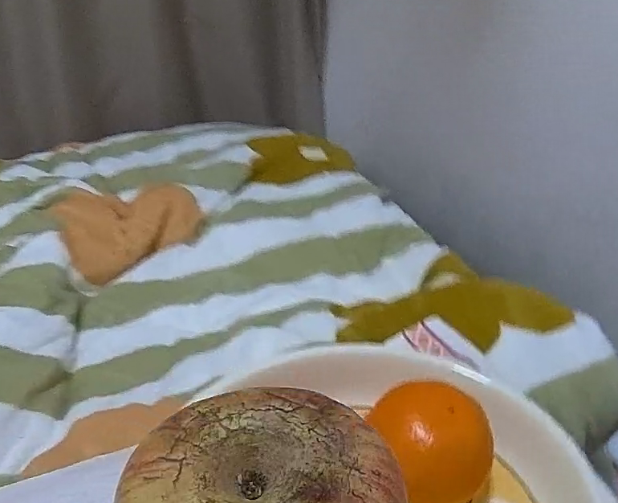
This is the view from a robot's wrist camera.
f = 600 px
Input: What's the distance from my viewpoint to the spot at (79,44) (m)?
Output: ~1.163m
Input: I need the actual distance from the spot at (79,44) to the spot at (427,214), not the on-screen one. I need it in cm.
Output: ~78.7cm
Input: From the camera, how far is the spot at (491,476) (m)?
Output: ~0.261m
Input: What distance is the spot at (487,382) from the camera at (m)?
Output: ~0.280m
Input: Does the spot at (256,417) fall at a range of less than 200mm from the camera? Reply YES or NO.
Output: YES
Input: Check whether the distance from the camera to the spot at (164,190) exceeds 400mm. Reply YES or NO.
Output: YES
